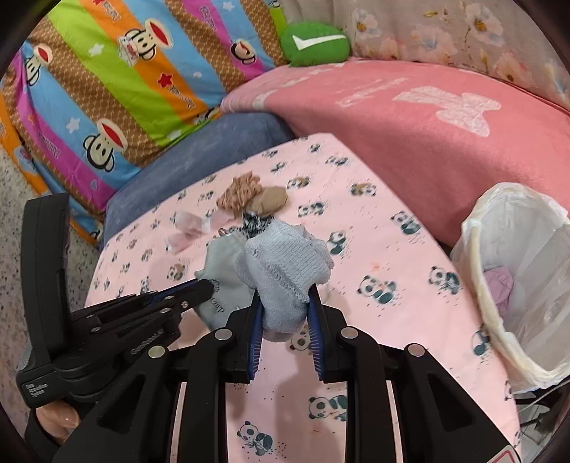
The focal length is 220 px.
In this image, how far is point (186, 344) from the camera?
213 mm

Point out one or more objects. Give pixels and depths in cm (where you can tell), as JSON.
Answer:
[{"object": "white-lined trash bin", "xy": [513, 285]}, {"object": "balled light-blue sock", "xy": [285, 271], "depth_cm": 10.5}]

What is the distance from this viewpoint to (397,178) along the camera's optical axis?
15.23 inches

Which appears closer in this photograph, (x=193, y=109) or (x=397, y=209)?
(x=397, y=209)

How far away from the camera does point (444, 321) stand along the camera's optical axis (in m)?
0.15

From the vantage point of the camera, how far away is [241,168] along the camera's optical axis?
1.372 ft

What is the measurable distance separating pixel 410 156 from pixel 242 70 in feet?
2.93

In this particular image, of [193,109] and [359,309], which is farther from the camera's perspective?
[193,109]

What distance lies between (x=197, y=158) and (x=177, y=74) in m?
0.46

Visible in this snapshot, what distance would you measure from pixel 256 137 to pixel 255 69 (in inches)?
21.10

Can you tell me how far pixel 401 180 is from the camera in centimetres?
38.2

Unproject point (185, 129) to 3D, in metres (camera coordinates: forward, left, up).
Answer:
(0.813, 0.442, 0.486)

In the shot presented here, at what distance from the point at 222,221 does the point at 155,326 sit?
242mm

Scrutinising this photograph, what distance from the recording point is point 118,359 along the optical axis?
0.217 ft

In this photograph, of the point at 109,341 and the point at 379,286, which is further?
the point at 379,286

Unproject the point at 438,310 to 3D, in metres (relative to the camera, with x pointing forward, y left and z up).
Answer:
(0.154, -0.135, -0.062)

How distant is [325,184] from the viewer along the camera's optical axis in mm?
306

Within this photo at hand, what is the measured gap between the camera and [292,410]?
14.5 centimetres
